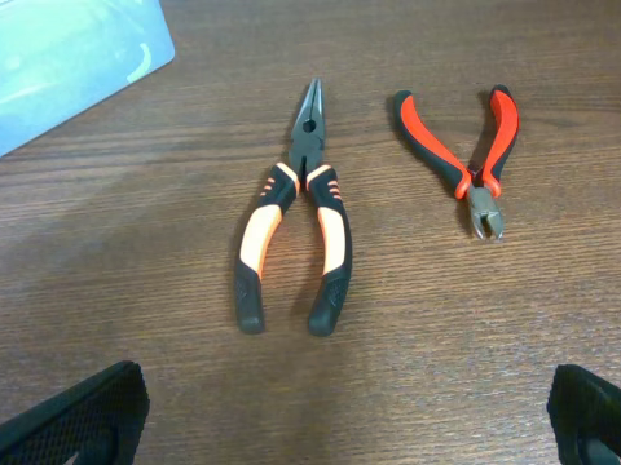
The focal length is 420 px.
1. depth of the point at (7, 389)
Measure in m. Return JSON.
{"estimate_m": 0.195}
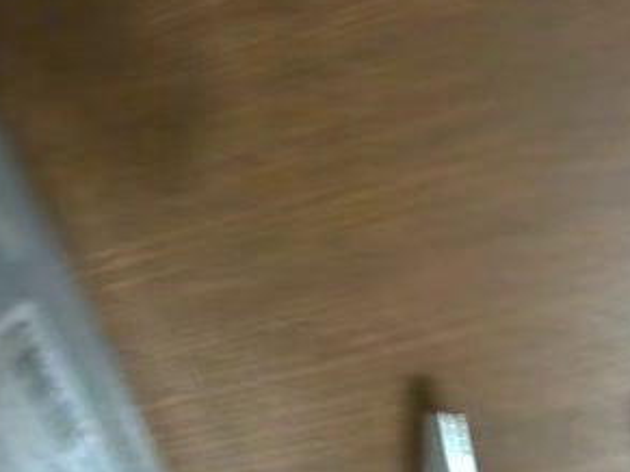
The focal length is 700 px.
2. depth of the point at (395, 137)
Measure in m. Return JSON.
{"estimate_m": 0.147}
